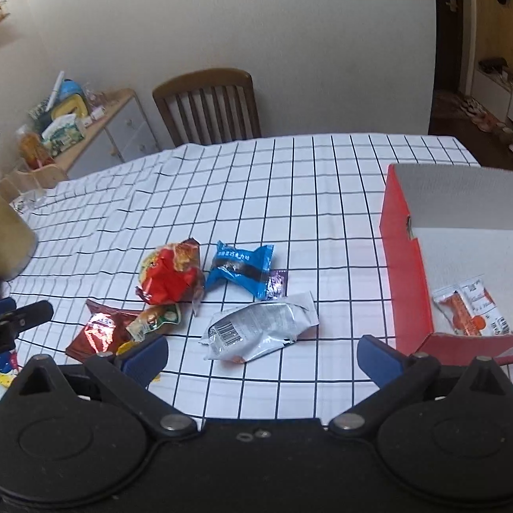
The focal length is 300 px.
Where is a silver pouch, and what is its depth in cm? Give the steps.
Position in the image: (262, 329)
Edges: (251, 302), (265, 355)
Size in pixels = √((265 − 251)² + (355 − 302)²) = 55 px
Real size ≈ 5.8 cm
Distance = focal length × real size ÷ size in pixels = 300 × 5.8 ÷ 55 = 31.6 cm
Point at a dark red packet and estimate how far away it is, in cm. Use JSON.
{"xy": [102, 331], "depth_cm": 30.4}
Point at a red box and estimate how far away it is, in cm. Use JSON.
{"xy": [400, 252], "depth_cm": 27.0}
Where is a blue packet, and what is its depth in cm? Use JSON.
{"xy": [242, 268], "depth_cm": 33.1}
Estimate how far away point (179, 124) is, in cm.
112.1
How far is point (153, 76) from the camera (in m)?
0.94
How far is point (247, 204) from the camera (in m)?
0.44
